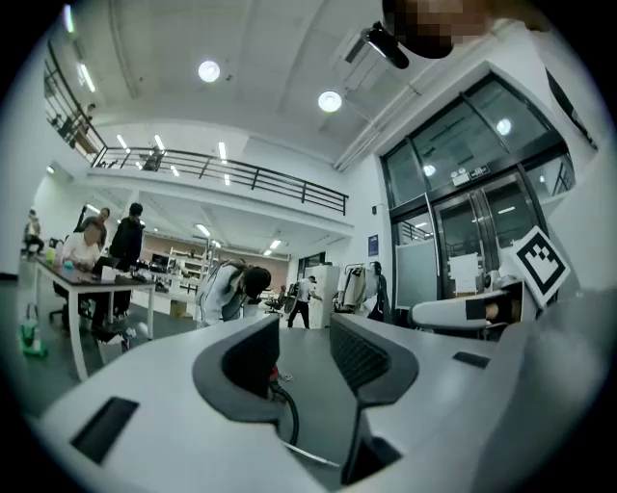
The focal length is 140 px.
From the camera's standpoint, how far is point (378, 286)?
2525 millimetres

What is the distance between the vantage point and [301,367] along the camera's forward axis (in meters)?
1.48

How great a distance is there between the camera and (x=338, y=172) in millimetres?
4438

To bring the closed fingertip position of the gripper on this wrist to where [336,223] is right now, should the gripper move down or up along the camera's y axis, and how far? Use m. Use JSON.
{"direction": "up", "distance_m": 0.582}

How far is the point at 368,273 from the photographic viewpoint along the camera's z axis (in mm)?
2608

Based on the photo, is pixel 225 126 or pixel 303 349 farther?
pixel 225 126

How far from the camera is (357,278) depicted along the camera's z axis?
2.89m

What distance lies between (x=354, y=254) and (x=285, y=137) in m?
3.89

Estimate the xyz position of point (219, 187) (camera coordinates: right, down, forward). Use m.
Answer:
(-1.816, -1.191, 2.676)

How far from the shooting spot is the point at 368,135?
3.21 m

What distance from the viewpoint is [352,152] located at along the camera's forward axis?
3.83 metres

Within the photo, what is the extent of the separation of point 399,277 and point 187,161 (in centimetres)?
556.4

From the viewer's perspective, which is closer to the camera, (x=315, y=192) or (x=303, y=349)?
(x=303, y=349)

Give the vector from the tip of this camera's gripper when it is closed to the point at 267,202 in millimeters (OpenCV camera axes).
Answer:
(-857, -960, 2948)

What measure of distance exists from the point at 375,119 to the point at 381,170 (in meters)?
1.30

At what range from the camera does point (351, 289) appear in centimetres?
284.8

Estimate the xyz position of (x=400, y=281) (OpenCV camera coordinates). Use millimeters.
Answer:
(1908, 762, 2636)

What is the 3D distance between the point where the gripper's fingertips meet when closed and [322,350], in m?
2.50

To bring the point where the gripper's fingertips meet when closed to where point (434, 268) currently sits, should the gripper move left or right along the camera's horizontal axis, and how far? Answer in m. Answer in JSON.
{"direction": "right", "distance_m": 2.191}

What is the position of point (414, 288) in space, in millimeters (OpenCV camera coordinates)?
(2017, 831, 2333)

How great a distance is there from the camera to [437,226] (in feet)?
6.77

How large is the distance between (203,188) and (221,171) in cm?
66.5

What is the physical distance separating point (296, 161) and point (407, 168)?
2.95m

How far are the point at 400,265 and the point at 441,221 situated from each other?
1154 mm

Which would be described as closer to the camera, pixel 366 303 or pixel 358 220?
pixel 366 303
